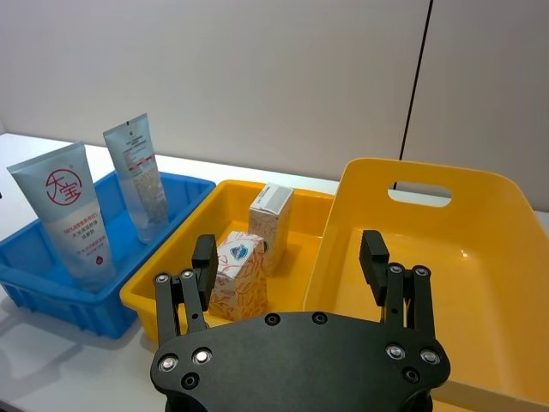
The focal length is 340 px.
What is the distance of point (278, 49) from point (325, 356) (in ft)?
1.72

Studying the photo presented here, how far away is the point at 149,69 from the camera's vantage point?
0.63 m

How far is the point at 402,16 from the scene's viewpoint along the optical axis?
463mm

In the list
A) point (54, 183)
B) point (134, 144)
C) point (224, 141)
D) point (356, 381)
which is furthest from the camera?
point (224, 141)

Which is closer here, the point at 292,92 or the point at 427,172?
the point at 427,172

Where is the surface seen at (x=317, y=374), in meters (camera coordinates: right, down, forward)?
(0.013, 0.053, 0.104)

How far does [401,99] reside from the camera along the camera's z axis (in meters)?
0.53

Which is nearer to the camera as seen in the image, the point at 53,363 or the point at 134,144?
the point at 53,363

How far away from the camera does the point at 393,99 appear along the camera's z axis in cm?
53.0

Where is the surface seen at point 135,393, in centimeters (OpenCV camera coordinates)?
(-13.2, 17.7, 31.2)

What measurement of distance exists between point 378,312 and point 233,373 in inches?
12.59

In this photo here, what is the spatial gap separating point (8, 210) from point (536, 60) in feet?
2.71

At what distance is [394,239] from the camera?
19.39 inches

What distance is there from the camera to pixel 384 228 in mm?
500

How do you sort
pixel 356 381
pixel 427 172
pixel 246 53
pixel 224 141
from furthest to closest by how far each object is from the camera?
pixel 224 141 → pixel 246 53 → pixel 427 172 → pixel 356 381

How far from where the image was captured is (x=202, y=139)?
689 mm

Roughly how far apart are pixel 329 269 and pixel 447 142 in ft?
1.01

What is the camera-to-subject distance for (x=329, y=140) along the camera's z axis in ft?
1.98

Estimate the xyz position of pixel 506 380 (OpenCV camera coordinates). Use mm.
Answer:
(216, 165, 312)

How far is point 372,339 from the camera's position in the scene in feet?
0.37

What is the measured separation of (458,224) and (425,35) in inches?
10.52

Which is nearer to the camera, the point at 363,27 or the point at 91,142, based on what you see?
the point at 363,27

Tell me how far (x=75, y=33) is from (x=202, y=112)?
0.923 ft
